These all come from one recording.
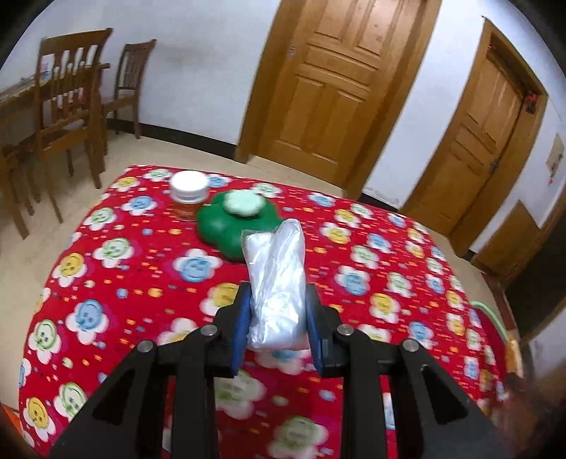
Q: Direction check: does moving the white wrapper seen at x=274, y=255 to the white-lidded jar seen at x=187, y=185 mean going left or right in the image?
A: left
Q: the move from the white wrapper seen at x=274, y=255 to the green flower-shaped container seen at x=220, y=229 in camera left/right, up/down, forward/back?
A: 5.2 centimetres to the left; 1.6 centimetres up; 8.5 centimetres forward
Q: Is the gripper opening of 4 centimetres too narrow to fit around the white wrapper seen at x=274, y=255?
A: no
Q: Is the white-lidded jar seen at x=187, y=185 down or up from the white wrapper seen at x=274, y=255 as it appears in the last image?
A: up
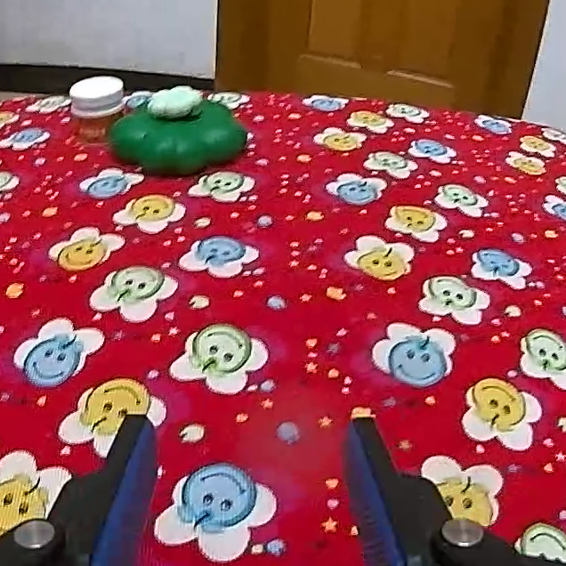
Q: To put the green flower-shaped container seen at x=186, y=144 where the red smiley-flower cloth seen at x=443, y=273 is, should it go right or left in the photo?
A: right
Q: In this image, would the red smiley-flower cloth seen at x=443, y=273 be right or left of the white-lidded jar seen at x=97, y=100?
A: right
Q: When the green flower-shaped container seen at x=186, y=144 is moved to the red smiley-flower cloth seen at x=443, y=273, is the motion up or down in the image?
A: down
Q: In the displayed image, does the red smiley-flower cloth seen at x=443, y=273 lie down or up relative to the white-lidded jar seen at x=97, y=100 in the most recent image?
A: down
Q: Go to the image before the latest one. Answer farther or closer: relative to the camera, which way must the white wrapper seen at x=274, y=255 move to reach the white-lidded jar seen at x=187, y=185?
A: farther
